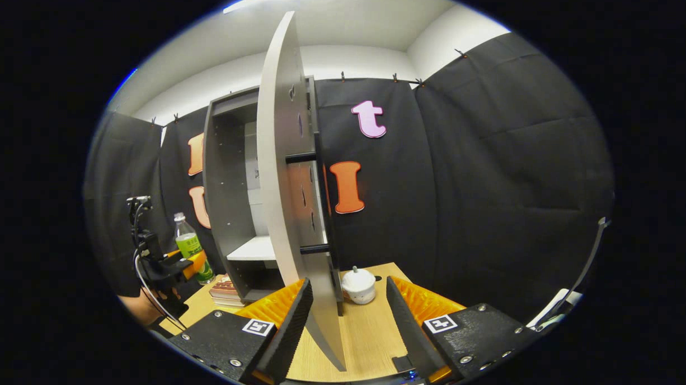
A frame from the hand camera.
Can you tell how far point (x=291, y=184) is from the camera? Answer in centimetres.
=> The depth is 14.5 cm.
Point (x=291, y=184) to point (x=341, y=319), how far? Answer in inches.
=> My estimate is 20.9 in.
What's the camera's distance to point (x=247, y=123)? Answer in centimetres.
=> 57.3 cm.
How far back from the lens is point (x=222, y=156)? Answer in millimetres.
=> About 452 mm from the camera.
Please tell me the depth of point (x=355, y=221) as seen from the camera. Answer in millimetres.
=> It's about 758 mm away.
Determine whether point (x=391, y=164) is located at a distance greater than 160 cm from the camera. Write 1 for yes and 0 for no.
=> 0
